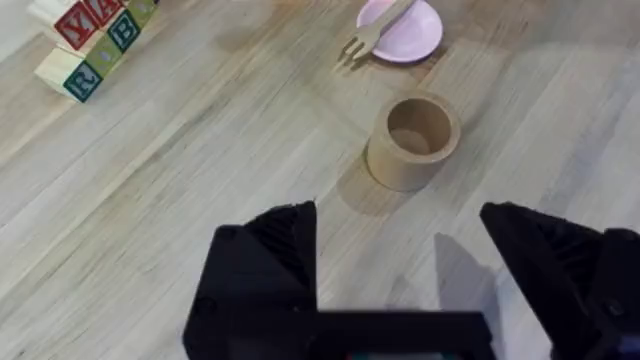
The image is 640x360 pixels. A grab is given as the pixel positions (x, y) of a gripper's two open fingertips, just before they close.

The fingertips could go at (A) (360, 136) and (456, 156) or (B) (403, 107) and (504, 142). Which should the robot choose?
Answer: A

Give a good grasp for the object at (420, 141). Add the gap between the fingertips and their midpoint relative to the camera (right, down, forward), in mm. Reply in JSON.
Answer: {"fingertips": [[362, 122], [456, 168]], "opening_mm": 79, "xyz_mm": [70, -30, 279]}

